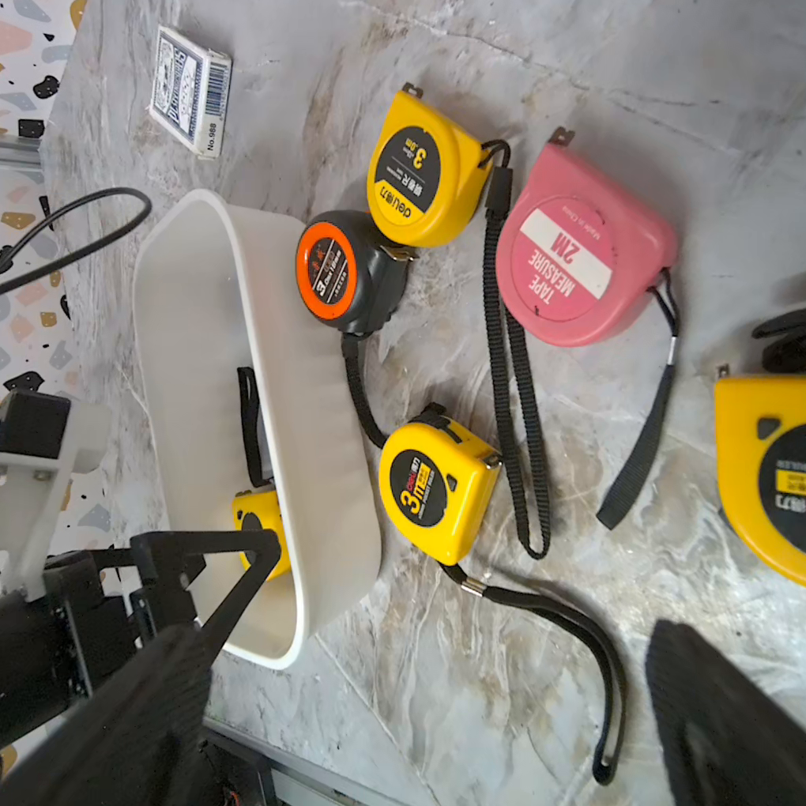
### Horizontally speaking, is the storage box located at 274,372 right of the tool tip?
No

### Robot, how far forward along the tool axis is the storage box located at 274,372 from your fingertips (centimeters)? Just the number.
16.9

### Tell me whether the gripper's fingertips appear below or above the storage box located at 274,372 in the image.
Below

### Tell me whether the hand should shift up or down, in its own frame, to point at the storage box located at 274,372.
down

